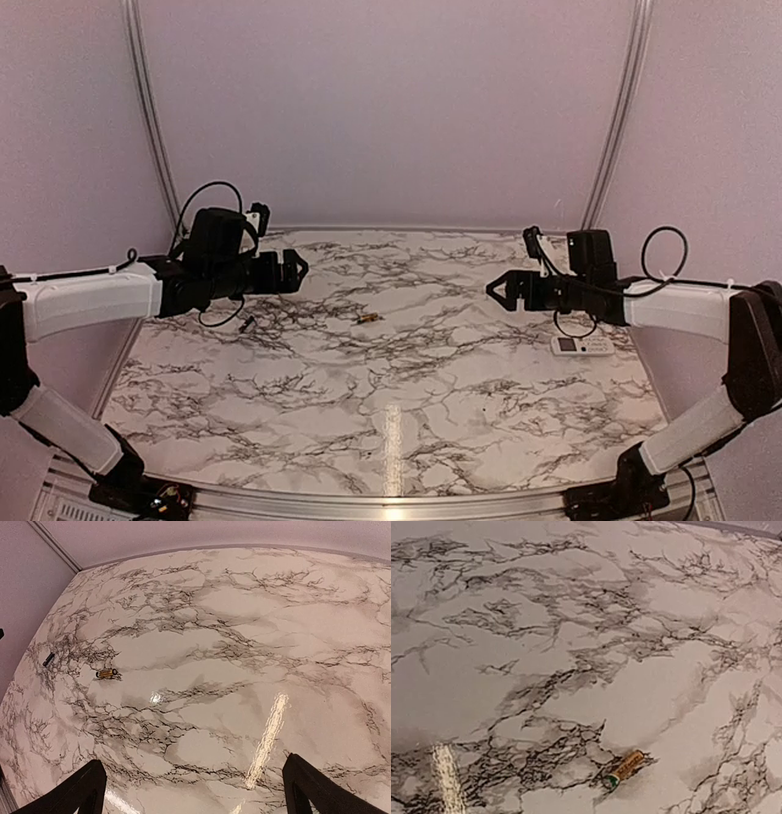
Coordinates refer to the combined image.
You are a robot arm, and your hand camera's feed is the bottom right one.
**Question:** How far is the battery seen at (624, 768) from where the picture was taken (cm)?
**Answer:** 30.9 cm

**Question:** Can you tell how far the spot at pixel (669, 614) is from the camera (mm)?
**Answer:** 441 mm

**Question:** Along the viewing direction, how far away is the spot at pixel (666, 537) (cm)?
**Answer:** 53.0 cm

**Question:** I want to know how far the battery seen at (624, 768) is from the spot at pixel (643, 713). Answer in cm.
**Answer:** 6.5 cm

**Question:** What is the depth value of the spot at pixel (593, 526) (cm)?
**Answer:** 47.6 cm

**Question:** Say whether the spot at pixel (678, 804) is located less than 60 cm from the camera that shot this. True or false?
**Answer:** true

